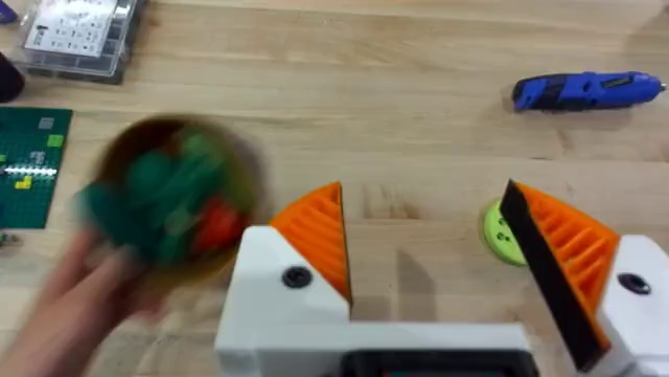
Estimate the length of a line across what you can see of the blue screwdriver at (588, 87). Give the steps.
Real size ≈ 4.9 cm
Endpoints: (588, 72), (589, 108)
Size in pixels = √((589 - 588)² + (108 - 72)²) = 36 px
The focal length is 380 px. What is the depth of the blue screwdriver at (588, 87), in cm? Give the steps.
Depth = focal length × real size / size in pixels = 380 × 4.9 / 36 = 51.7 cm
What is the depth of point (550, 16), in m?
0.592
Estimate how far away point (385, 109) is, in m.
0.549
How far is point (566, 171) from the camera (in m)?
0.556
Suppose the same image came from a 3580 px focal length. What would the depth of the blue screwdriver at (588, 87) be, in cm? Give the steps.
Depth = focal length × real size / size in pixels = 3580 × 4.9 / 36 = 487.3 cm
